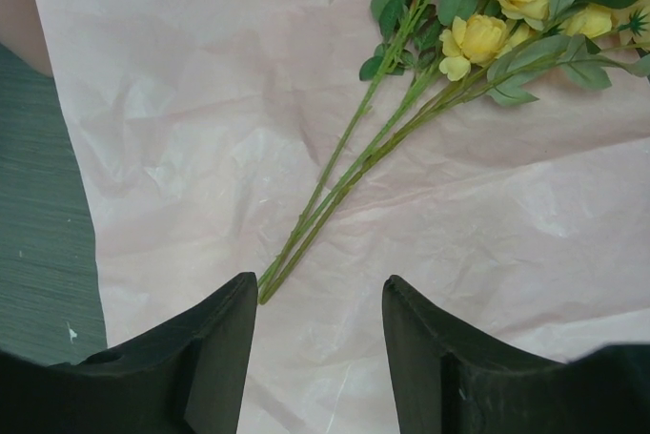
The range from the camera to the pink paper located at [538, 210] is 14.1 inches.
With the gripper as reference, the pink paper sits to the right.
